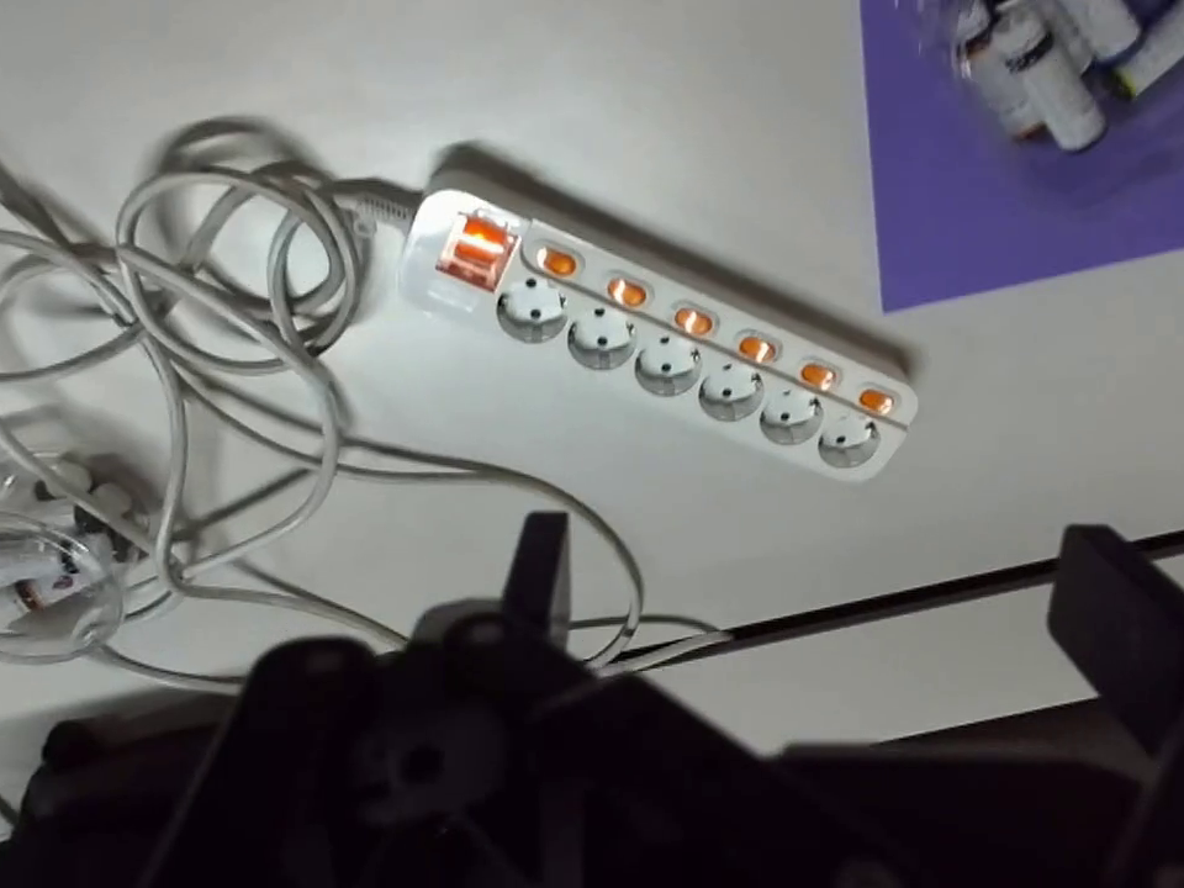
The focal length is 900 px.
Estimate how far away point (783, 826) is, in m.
0.074
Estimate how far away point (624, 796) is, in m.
0.085
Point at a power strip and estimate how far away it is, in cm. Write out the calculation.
Position in the image: (563, 291)
Edges: (411, 229), (904, 437)
Span in the image = √((904 − 411)² + (437 − 229)²) = 535 px
Physical span ≈ 30.7 cm
Depth = focal length × physical span / span in the image = 900 × 30.7 / 535 = 51.6 cm
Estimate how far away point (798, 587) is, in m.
0.672
